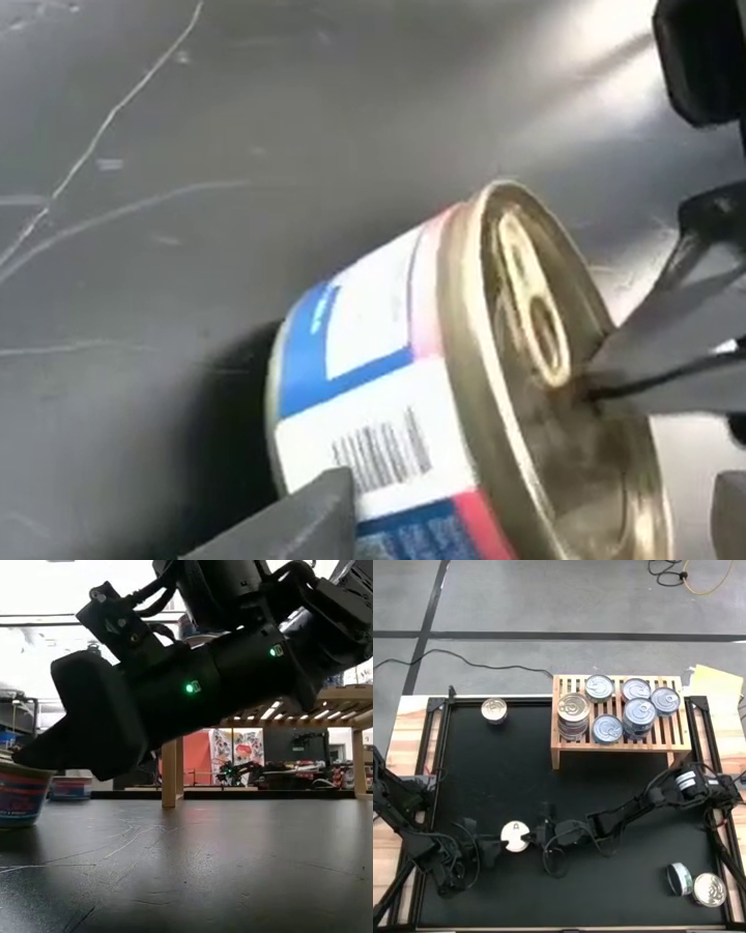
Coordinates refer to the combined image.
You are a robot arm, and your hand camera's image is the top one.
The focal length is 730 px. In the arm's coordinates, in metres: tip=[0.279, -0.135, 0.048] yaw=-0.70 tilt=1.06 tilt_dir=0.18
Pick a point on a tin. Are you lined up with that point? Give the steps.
Tin: pixel (421, 479)
Where the gripper would land if it went straight down: (538, 500)
Gap right in the picture ≈ -0.015 m
Gap up in the picture ≈ 0.003 m
Picture right, in the arm's axes = (cos(yaw), sin(yaw)) = (cos(-0.70), sin(-0.70)) = (0.765, -0.644)
Picture up, in the arm's axes = (-sin(yaw), cos(yaw)) = (0.644, 0.765)
Move = gap right × picture right + gap up × picture up = -0.015 × (0.765, -0.644) + 0.003 × (0.644, 0.765) = (-0.010, 0.012) m
Goal = tip + move = (0.279, -0.135) + (-0.010, 0.012) = (0.269, -0.123) m
Length of the move = √((-0.010)² + 0.012²) = 0.016 m
Lined up (within 0.02 m)? 0.016 < 0.02, so yes
